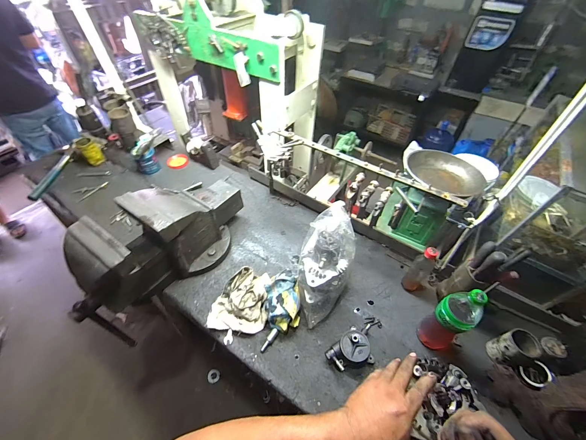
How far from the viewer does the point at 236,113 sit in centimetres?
130.2

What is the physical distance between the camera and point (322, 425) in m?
0.39

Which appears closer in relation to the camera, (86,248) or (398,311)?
(86,248)

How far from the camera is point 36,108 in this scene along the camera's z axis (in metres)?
1.69

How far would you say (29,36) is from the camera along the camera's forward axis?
1.49 m

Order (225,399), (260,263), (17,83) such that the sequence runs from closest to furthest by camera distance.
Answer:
(260,263), (225,399), (17,83)

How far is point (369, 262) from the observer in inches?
35.51

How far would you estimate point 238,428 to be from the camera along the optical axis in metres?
0.36

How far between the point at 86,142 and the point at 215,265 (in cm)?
92.6

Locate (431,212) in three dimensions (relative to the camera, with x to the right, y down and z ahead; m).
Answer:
(0.490, -0.026, 0.905)

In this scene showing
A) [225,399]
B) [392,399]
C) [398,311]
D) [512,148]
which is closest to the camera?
[392,399]

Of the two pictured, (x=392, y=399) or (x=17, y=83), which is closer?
(x=392, y=399)

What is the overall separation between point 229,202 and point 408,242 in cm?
69.1

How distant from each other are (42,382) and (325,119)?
279.4cm

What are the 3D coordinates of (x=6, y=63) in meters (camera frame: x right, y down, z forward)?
(-1.644, -0.896, 1.466)

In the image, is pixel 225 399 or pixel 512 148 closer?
pixel 512 148

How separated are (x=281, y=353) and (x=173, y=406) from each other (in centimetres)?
100.5

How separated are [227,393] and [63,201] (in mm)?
1191

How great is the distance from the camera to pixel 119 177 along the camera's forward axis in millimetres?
1125

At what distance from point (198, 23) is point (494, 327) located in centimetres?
143.4

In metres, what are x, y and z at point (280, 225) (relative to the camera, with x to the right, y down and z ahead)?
(-0.049, 0.022, 1.019)

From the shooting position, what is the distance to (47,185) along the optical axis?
1093 mm

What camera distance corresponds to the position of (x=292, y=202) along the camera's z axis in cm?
108.3
